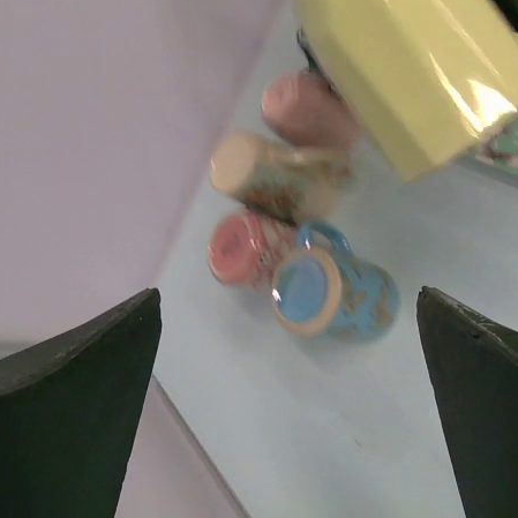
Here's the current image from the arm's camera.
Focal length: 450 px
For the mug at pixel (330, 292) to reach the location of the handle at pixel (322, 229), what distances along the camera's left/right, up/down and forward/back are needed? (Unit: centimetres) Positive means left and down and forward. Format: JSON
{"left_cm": 0, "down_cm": -6, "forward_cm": 10}
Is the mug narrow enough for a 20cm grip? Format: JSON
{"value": true}
